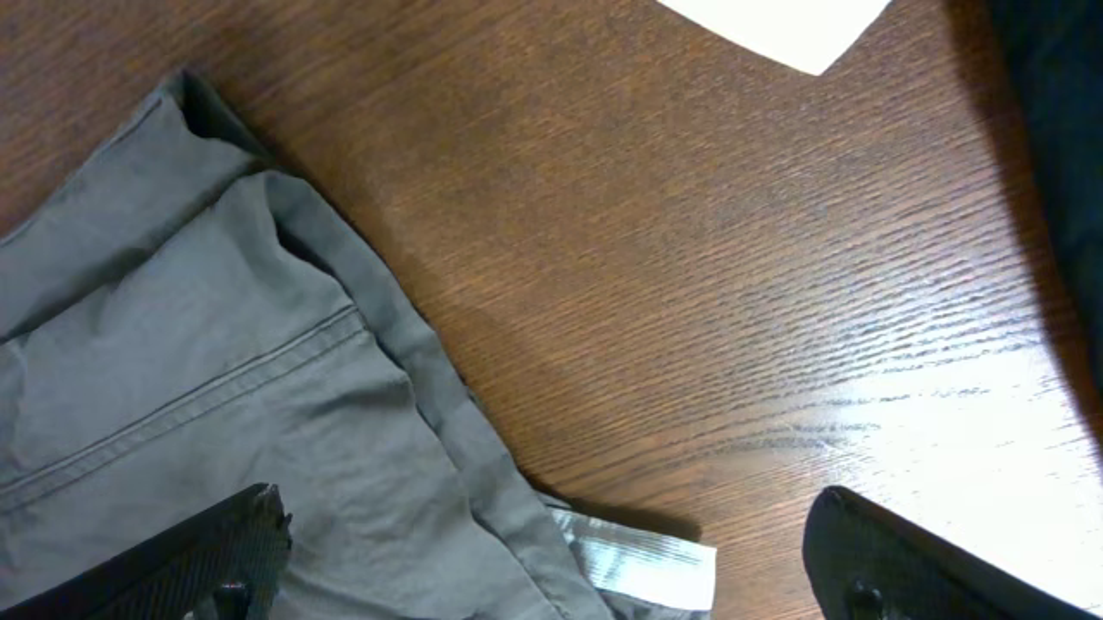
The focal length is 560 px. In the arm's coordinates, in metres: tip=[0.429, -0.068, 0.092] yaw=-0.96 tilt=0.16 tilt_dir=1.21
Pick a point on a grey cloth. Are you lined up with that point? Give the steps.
Grey cloth: at (224, 362)
Spot straight below the gripper: (575, 321)
Offset right in the image ≈ -0.130 m
Offset up in the image ≈ -0.019 m
Image right, in the arm's axes = (cos(yaw), sin(yaw)) = (cos(-0.96), sin(-0.96)) = (0.574, -0.819)
Image up, in the arm's axes = (-sin(yaw), cos(yaw)) = (0.819, 0.574)
Move = offset right * image right + offset up * image up = -0.130 * (0.574, -0.819) + (-0.019) * (0.819, 0.574) = (-0.090, 0.096) m
Goal = tip + move = (0.429, -0.068) + (-0.090, 0.096) = (0.339, 0.028) m
Length of the move = sqrt((-0.090)^2 + 0.096^2) = 0.132 m
Lined up (within 0.02 m)? 0.132 >= 0.02, so no
